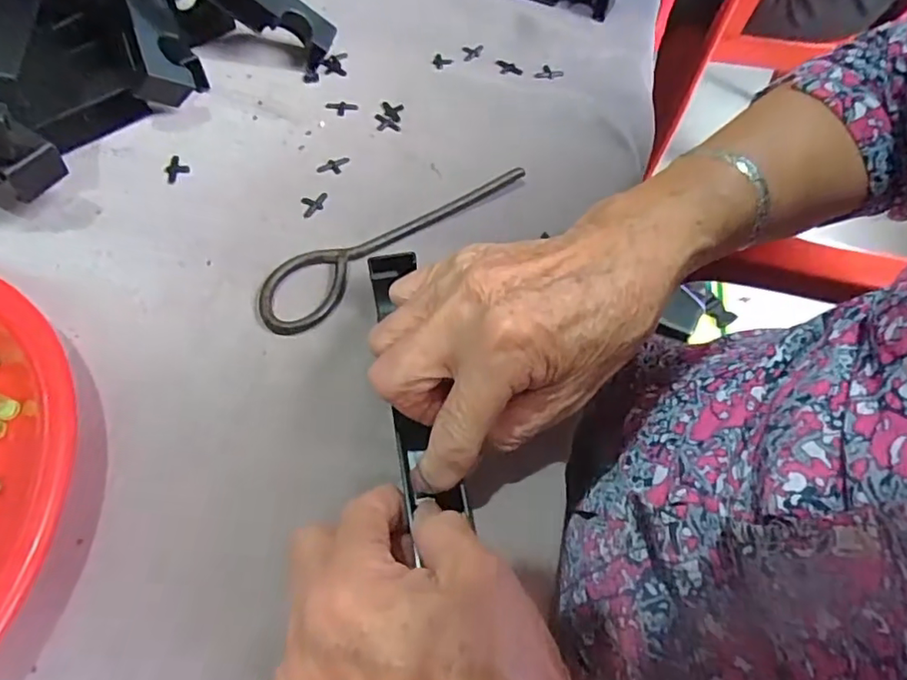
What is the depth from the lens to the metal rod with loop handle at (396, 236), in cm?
33.0
